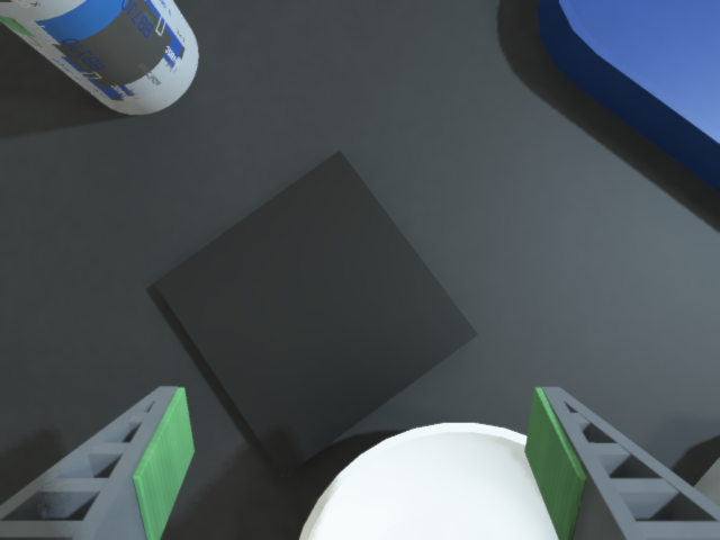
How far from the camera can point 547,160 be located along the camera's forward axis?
0.749ft

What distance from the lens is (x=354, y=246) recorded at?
219 mm

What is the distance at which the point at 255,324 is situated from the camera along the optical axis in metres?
0.217

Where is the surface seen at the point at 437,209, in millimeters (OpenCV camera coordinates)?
(33, -25, 228)

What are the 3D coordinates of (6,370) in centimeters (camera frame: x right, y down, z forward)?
(-15.1, 4.3, 23.0)

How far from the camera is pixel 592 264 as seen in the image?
0.729 ft

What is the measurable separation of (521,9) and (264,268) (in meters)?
0.159

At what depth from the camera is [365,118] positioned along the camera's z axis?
235 mm

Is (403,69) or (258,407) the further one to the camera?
(403,69)

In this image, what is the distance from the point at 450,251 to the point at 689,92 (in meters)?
0.120

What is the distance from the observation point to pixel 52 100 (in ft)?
0.800

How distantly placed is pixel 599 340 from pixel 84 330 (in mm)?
215

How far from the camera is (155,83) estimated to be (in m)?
0.222

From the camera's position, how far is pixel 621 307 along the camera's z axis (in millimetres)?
220

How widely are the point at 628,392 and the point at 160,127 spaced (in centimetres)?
22.7

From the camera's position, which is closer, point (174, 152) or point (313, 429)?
point (313, 429)

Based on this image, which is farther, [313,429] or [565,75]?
[565,75]
